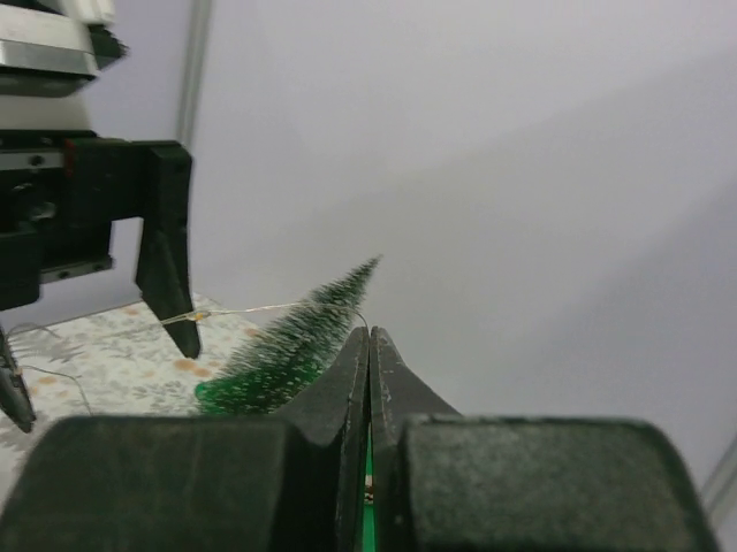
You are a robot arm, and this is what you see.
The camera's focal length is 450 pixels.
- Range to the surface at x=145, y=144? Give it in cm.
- The camera is separated from the surface at x=145, y=144 by 25.1 cm.
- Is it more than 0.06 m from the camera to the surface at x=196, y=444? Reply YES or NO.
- NO
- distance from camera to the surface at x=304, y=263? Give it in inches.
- The surface at x=304, y=263 sits 38.3 in from the camera.
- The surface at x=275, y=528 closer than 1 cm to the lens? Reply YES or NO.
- NO
